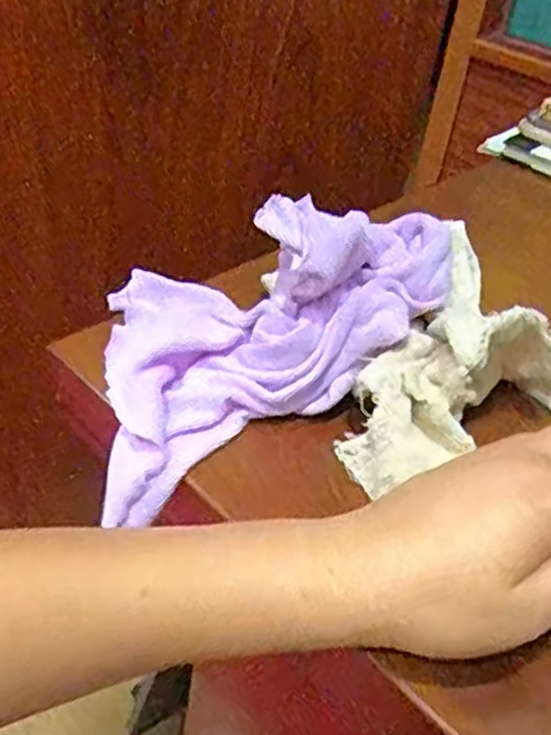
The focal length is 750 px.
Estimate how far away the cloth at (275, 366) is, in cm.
40.7
